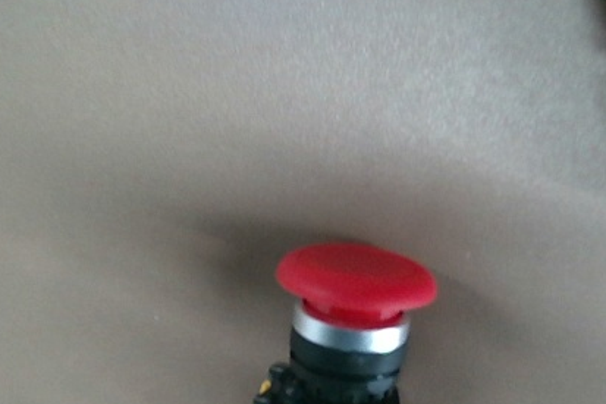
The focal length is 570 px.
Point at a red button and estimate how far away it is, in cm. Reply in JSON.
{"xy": [358, 287], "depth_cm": 13.1}
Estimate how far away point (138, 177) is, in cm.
16.0
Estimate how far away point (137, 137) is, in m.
0.157
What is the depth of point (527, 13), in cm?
14.0
